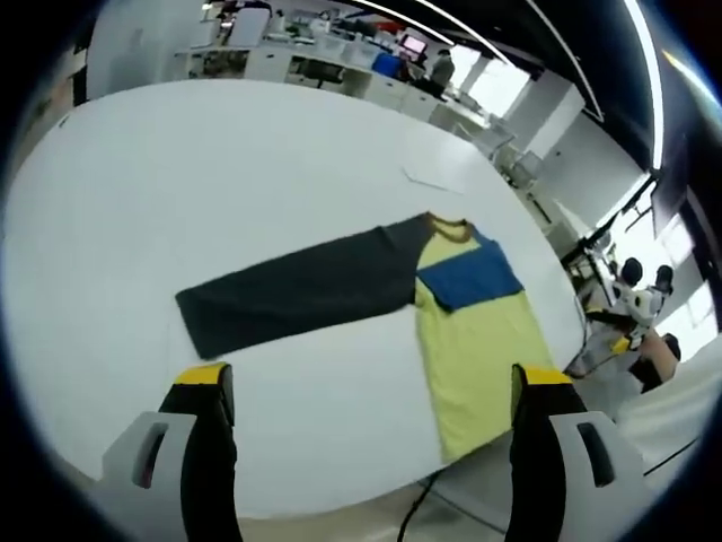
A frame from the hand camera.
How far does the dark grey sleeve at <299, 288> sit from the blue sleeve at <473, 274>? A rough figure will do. Approximately 0.33 metres.
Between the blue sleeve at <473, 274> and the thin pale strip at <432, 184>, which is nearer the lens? Going with the blue sleeve.
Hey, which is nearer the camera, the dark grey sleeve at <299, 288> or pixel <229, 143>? The dark grey sleeve at <299, 288> is the nearer one.
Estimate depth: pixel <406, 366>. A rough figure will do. Looks like 0.28 metres.
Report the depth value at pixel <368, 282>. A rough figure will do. Somewhere near 0.33 metres.
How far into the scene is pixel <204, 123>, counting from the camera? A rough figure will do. About 0.40 metres from the camera.
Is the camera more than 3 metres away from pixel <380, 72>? No
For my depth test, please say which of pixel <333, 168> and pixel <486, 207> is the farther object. Pixel <486, 207>, it's more distant.
